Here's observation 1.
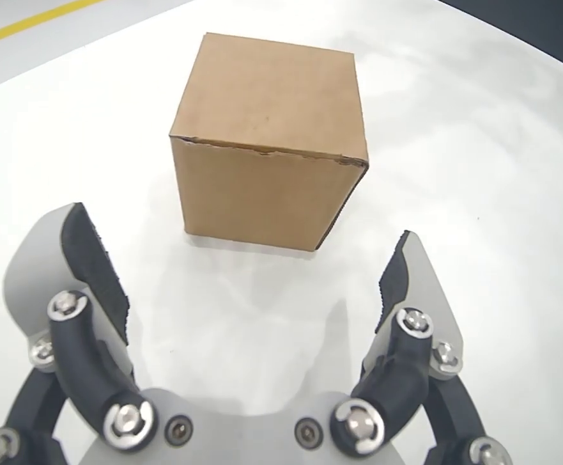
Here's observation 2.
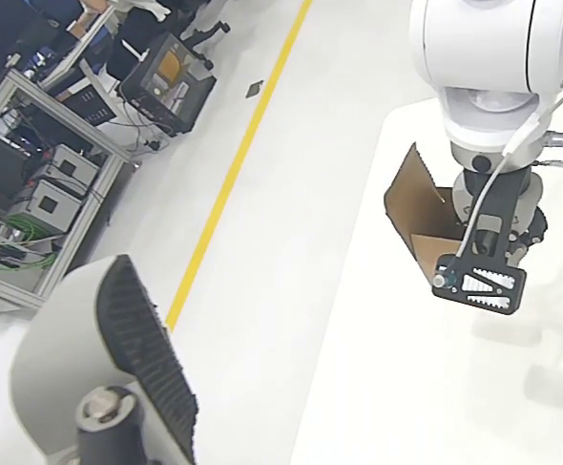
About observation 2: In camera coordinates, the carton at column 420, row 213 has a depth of 44.6 centimeters.
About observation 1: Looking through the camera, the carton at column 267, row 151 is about 12.4 centimeters away.
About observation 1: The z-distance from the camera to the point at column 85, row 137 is 20.9 centimeters.
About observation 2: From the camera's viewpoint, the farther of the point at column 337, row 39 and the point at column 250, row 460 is the point at column 337, row 39.
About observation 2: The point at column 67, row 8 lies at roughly 349.7 centimeters from the camera.
